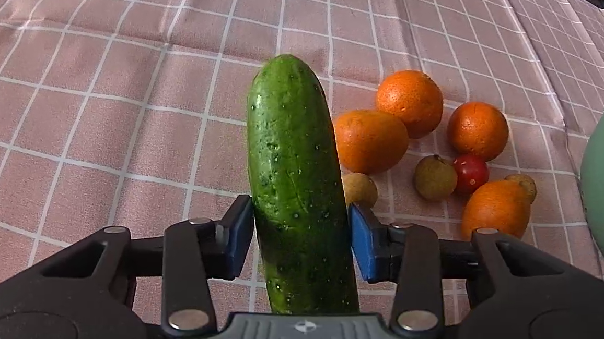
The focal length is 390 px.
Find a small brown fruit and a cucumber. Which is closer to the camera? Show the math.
Small brown fruit: at (434, 179), depth ≈ 22.2 cm
Cucumber: at (292, 153), depth ≈ 12.8 cm
Comparison: 12.8 < 22.2
Closer: cucumber
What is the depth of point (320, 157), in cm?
13.0
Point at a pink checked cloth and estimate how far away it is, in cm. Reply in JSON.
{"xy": [71, 65], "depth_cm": 22.7}
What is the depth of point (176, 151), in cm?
21.3
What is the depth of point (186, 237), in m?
0.093
